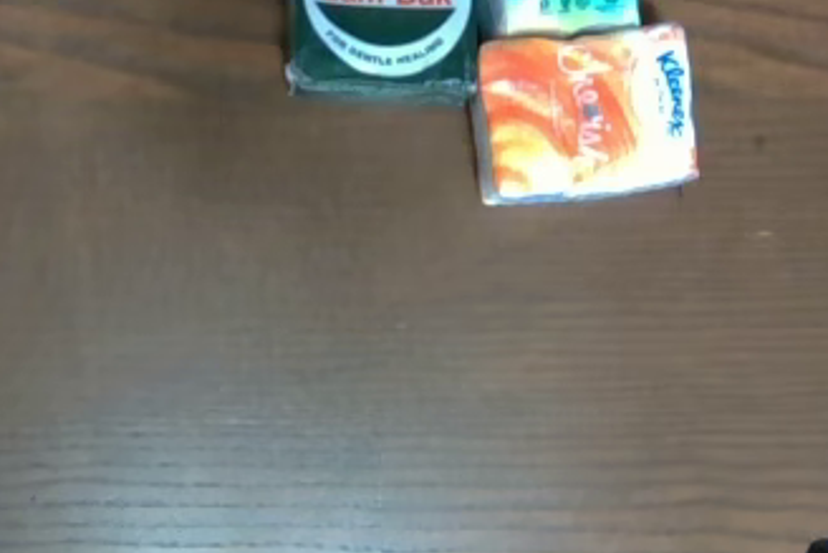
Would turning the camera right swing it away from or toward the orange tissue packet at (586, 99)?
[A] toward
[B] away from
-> A
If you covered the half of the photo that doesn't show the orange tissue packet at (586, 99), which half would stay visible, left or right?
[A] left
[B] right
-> B
